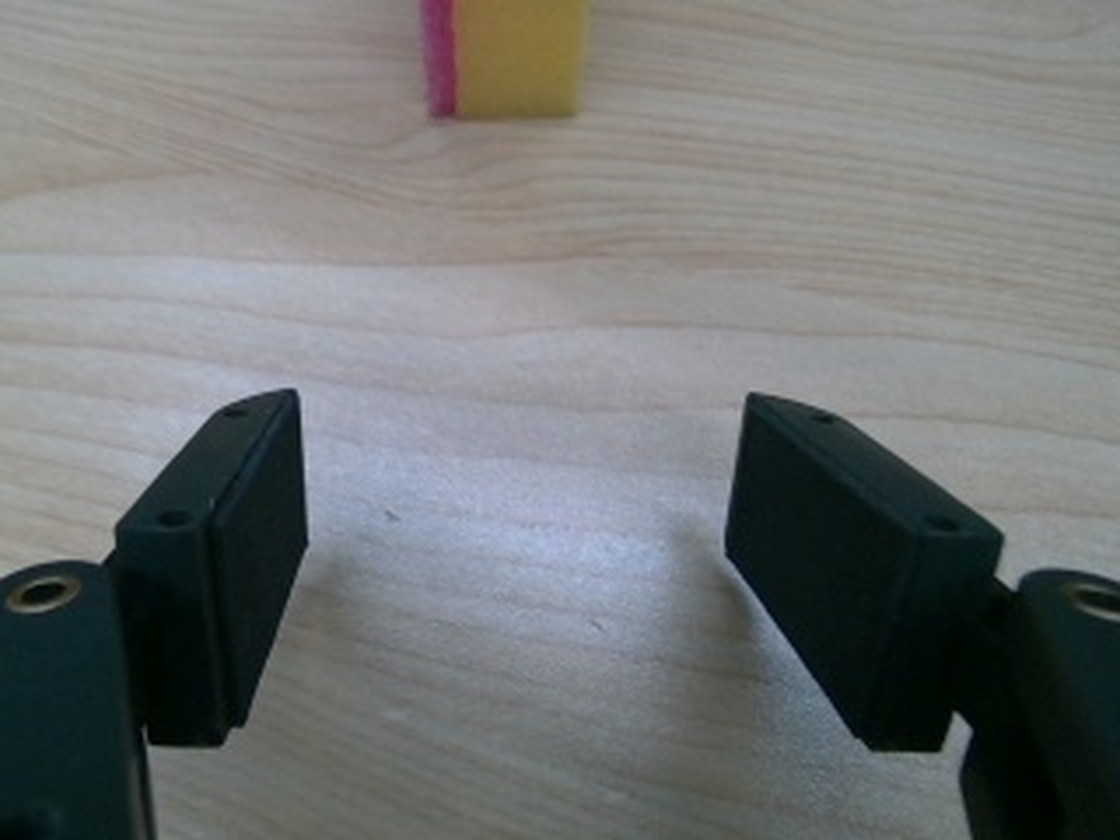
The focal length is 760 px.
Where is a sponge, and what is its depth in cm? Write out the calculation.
Pixel: (502, 43)
Edge pixels: (428, 59), (579, 59)
Size in pixels = 579 − 428 = 151 px
Real size ≈ 2.9 cm
Depth = focal length × real size ÷ size in pixels = 760 × 2.9 ÷ 151 = 14.6 cm
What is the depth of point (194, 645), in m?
0.07
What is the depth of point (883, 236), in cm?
14.1
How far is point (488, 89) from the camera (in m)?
0.15
